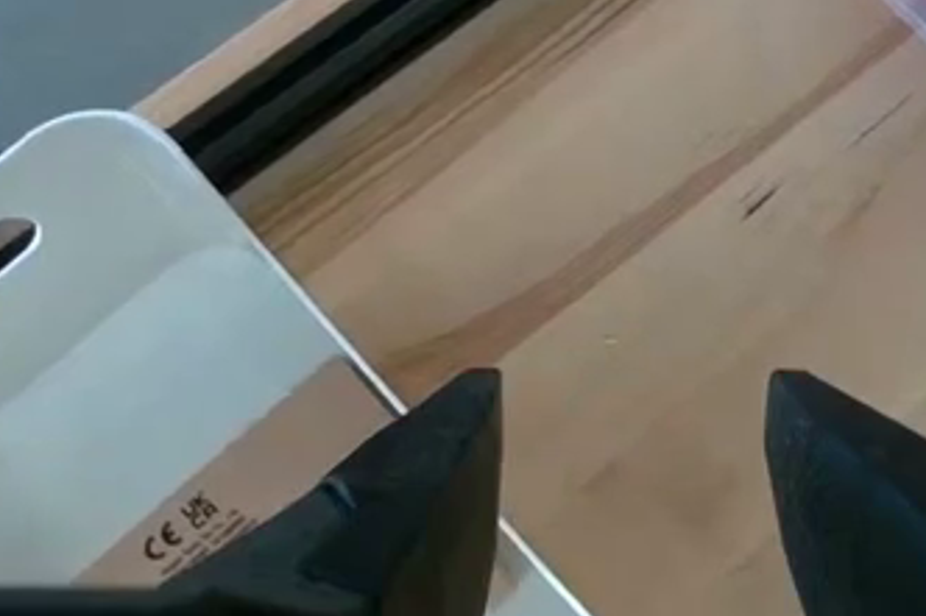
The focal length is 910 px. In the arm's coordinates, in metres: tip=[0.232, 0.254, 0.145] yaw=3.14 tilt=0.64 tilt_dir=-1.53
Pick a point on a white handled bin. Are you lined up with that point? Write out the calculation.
White handled bin: at (34, 419)
Where the gripper would land if lowered vertically: (624, 483)
Offset right in the picture ≈ -0.174 m
Offset up in the picture ≈ 0.019 m
Picture right, in the arm's axes = (cos(yaw), sin(yaw)) = (cos(3.14), sin(3.14)) = (-1.000, 0.002)
Picture up, in the arm's axes = (-sin(yaw), cos(yaw)) = (-0.002, -1.000)
Move = offset right × picture right + offset up × picture up = -0.174 × (-1.000, 0.002) + 0.019 × (-0.002, -1.000) = (0.174, -0.019) m
New position = tip + move = (0.232, 0.254) + (0.174, -0.019) = (0.406, 0.235) m
Distance to move = √(0.174² + (-0.019)²) = 0.175 m
Lined up (within 0.02 m)? 0.175 ≥ 0.02, so no
